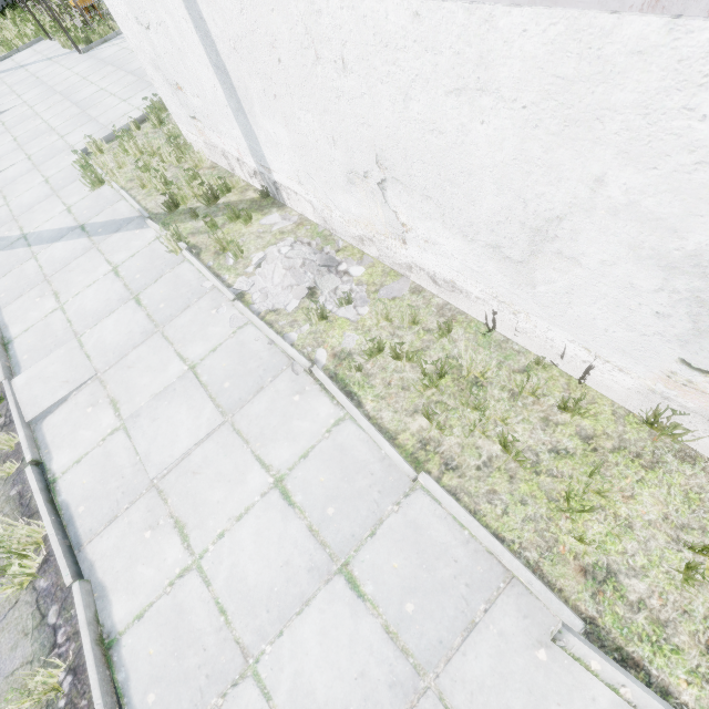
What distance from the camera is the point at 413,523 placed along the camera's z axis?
3141 millimetres

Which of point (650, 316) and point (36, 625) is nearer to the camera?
point (650, 316)

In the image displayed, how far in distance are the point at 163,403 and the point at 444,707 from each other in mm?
3976

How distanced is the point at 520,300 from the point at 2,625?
19.2 ft

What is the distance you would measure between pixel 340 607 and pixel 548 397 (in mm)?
2673

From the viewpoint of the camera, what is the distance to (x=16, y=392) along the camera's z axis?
4.89 meters

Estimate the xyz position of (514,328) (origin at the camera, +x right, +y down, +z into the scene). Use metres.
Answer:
(1.66, -0.27, 3.68)

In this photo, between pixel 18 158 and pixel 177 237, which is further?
pixel 18 158

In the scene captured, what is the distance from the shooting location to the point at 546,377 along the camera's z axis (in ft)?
11.7

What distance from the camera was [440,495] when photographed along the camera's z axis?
3.08m

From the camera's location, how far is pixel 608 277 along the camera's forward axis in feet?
8.17

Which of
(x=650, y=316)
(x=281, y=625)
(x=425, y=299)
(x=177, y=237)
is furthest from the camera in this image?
(x=177, y=237)

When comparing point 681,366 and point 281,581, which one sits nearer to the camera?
point 681,366

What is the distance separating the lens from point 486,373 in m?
3.55

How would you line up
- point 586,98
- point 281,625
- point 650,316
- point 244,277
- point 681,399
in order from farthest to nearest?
point 244,277
point 281,625
point 681,399
point 650,316
point 586,98

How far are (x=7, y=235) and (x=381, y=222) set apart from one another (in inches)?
332

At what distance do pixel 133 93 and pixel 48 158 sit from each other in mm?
3203

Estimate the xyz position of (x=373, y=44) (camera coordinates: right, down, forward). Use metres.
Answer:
(0.14, -2.28, 2.61)

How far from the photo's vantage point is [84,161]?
26.8 ft

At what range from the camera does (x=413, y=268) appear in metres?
4.35

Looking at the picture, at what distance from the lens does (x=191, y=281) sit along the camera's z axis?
548 centimetres

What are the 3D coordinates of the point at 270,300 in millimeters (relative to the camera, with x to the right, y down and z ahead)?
(-1154, -741, 4891)

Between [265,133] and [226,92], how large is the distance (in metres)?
0.78
